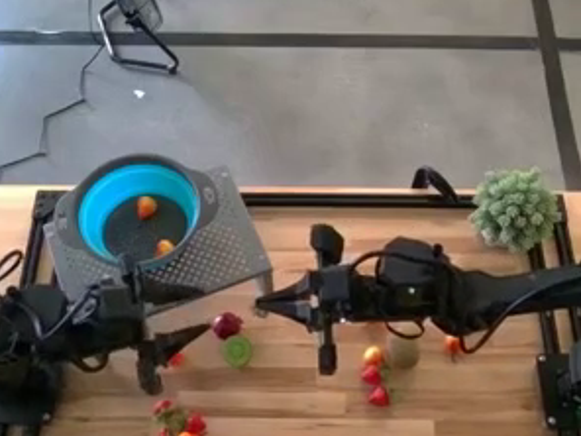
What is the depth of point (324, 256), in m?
0.799
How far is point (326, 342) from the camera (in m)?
0.745
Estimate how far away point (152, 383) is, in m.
0.734
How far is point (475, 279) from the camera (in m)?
0.758
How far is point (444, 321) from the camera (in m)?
0.740
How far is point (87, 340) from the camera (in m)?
0.761
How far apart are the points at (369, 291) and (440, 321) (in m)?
0.091
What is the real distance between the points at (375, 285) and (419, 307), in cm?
5.9
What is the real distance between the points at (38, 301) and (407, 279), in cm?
41.0
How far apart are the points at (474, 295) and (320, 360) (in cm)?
20.0
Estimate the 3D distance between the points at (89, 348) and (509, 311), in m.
0.509
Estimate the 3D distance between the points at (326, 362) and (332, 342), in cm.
2.5
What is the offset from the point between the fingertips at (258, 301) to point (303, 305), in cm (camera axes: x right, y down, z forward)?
5.6, 0.5, -2.2
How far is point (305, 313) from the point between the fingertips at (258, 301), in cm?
6.6
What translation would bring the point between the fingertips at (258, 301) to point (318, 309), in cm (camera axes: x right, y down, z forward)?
7.6, 1.0, -1.3
